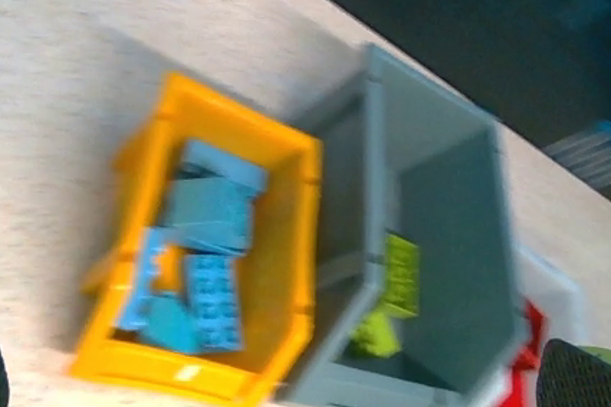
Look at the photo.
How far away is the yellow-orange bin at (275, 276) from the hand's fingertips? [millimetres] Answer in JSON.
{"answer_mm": 273}

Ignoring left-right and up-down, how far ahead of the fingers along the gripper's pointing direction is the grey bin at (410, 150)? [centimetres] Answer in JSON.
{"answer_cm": 40.5}

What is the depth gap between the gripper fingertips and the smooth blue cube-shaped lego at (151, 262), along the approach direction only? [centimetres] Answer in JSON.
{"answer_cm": 20.9}

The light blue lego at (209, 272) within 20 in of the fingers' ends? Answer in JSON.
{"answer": true}

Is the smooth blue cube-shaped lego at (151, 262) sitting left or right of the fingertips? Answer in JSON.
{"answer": "left"}

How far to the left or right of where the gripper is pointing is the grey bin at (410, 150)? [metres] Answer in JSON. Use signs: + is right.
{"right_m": 0.127}

